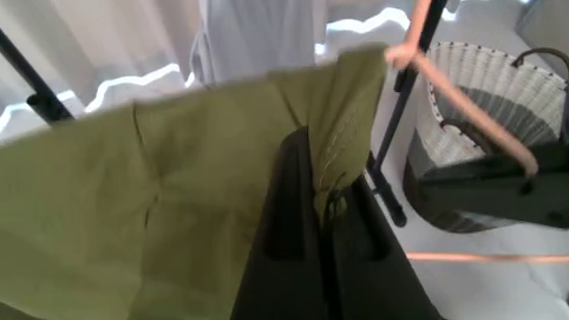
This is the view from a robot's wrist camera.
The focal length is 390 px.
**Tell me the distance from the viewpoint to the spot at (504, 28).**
1.68 meters

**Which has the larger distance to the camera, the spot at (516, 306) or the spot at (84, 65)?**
the spot at (84, 65)

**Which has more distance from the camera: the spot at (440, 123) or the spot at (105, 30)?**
the spot at (105, 30)

